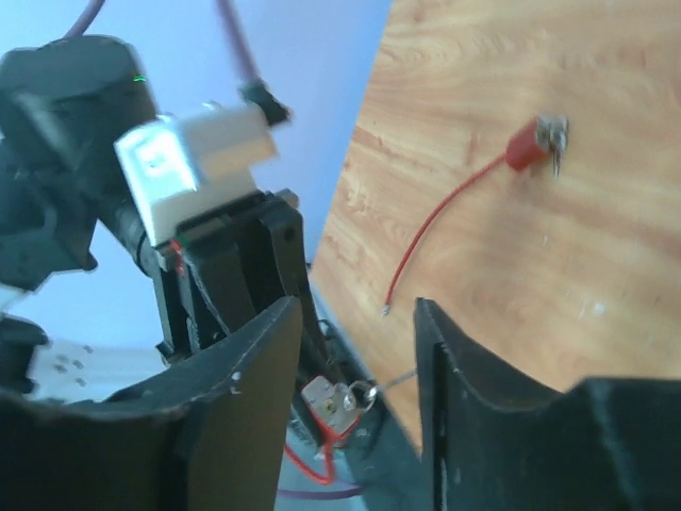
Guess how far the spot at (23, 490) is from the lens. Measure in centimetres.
Somewhere near 4.1 cm.
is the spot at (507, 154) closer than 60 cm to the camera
yes
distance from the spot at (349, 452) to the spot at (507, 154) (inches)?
The distance is about 15.5 in.
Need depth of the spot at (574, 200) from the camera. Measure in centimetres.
Maybe 32.1 cm.
